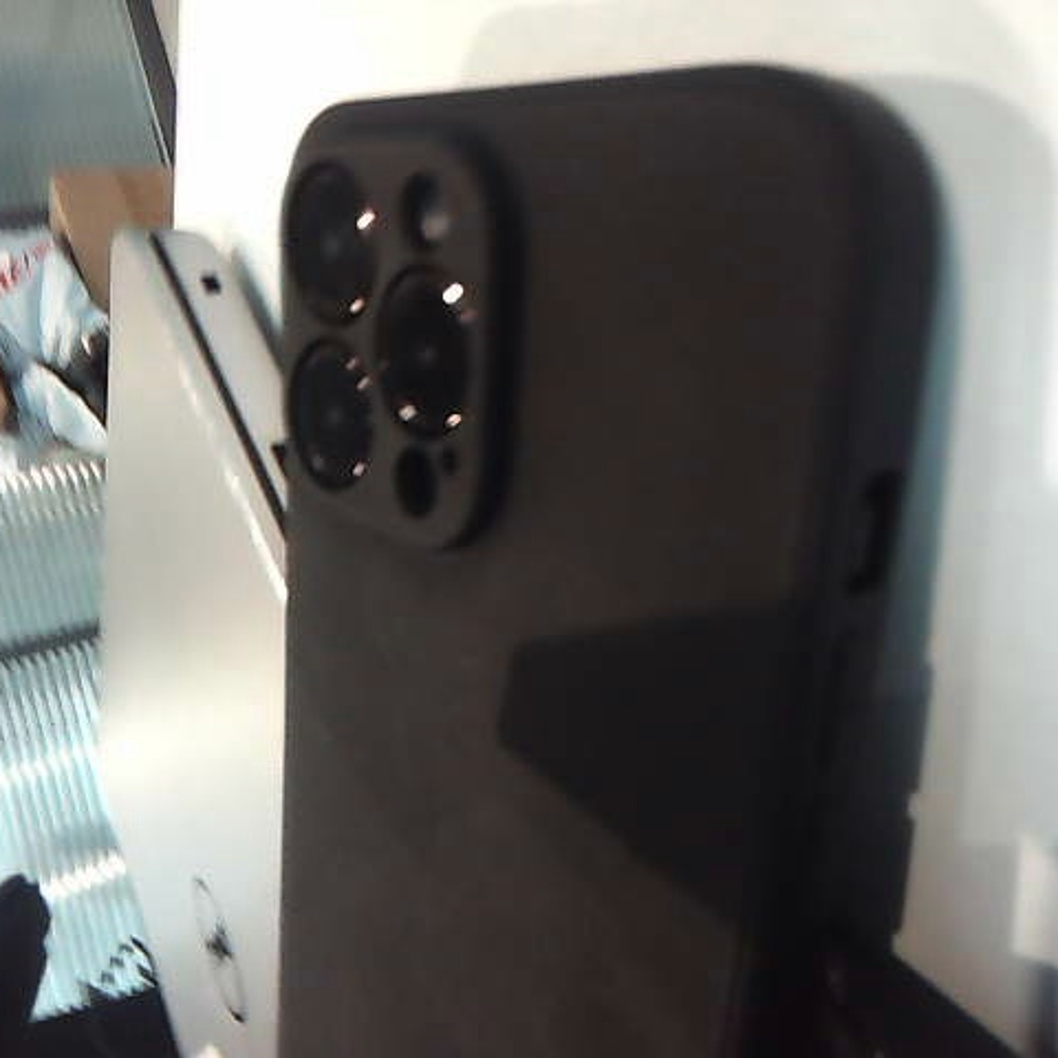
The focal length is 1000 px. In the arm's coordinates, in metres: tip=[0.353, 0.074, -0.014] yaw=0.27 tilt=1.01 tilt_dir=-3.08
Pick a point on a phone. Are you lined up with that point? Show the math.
Phone: pixel (607, 320)
Spot straight below the gripper: (529, 867)
Offset right in the picture ~ 0.003 m
Offset up in the picture ~ 0.055 m
Picture right, in the arm's axes = (cos(yaw), sin(yaw)) = (cos(0.27), sin(0.27)) = (0.964, 0.267)
Picture up, in the arm's axes = (-sin(yaw), cos(yaw)) = (-0.267, 0.964)
Move = offset right * picture right + offset up * picture up = 0.003 * (0.964, 0.267) + 0.055 * (-0.267, 0.964) = (-0.012, 0.054) m
New position = tip + move = (0.353, 0.074) + (-0.012, 0.054) = (0.341, 0.128) m
Distance to move = sqrt((-0.012)**2 + 0.054**2) = 0.055 m
Lined up (within 0.02 m)? 0.055 >= 0.02, so no
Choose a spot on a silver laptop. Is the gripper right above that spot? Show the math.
Silver laptop: pixel (195, 494)
Spot straight below the gripper: (529, 867)
Offset right in the picture ~ -0.116 m
Offset up in the picture ~ 0.004 m
Picture right, in the arm's axes = (cos(yaw), sin(yaw)) = (cos(0.27), sin(0.27)) = (0.964, 0.267)
Picture up, in the arm's axes = (-sin(yaw), cos(yaw)) = (-0.267, 0.964)
Move = offset right * picture right + offset up * picture up = -0.116 * (0.964, 0.267) + 0.004 * (-0.267, 0.964) = (-0.113, -0.027) m
New position = tip + move = (0.353, 0.074) + (-0.113, -0.027) = (0.240, 0.047) m
Distance to move = sqrt((-0.113)**2 + (-0.027)**2) = 0.116 m
Lined up (within 0.02 m)? 0.116 >= 0.02, so no
